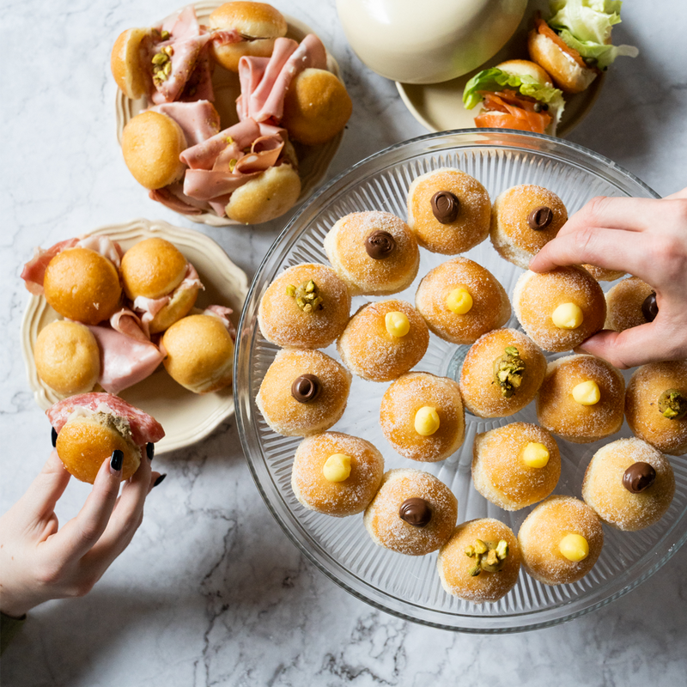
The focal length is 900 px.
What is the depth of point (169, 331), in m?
0.661
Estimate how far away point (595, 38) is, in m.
0.653
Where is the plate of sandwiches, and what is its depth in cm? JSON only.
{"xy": [138, 325], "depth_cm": 66.3}
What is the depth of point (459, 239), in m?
0.564
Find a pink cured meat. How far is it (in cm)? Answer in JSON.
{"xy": [116, 406], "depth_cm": 61.5}
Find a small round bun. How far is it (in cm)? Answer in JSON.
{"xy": [553, 296], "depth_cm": 53.9}
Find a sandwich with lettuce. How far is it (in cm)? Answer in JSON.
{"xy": [515, 98], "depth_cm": 66.0}
